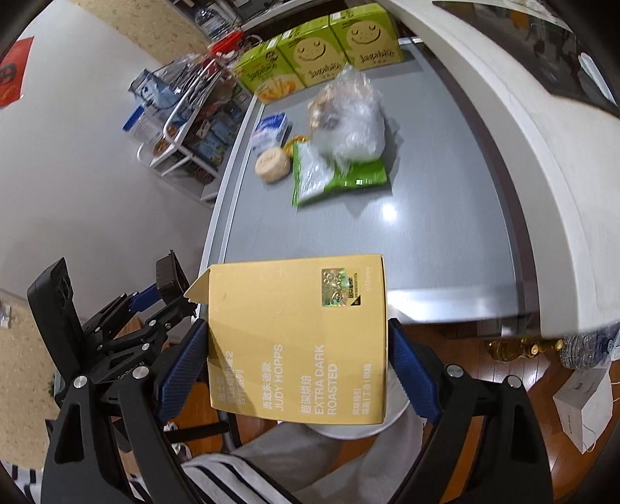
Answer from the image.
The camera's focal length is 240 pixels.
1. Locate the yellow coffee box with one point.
(298, 337)
